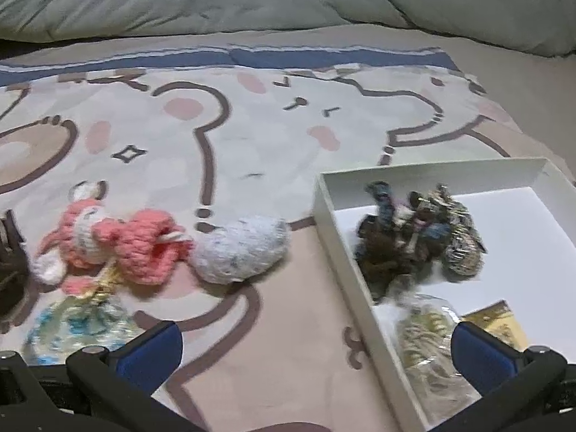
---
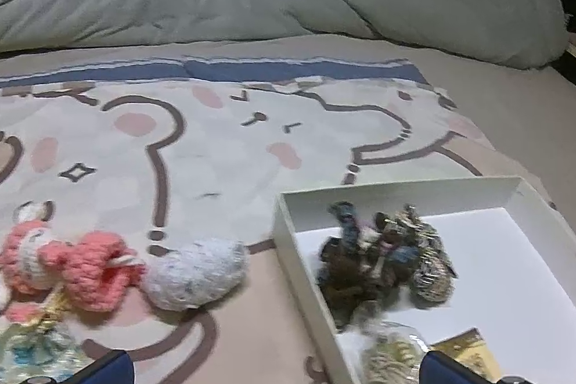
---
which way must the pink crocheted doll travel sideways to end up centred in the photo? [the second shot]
Right.
